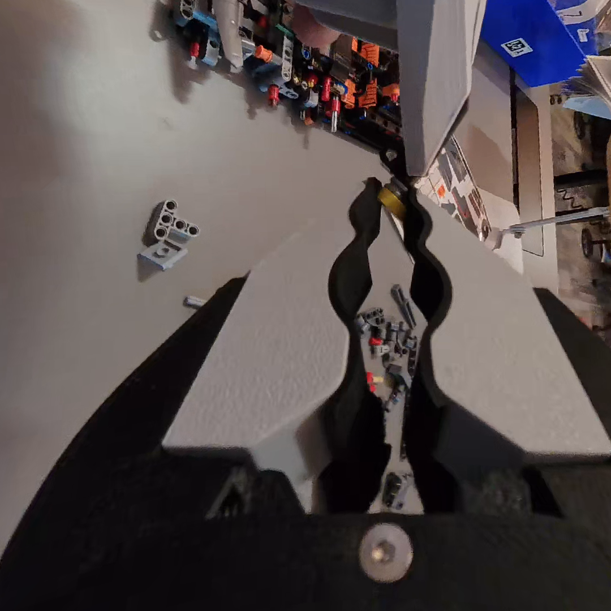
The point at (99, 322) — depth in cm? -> Approx. 24.7 cm
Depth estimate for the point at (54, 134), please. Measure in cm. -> Approx. 22.9 cm
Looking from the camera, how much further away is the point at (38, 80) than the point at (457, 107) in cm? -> Approx. 11.2 cm
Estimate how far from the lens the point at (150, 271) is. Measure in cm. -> Approx. 26.1 cm
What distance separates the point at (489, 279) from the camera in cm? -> Approx. 9.0 cm
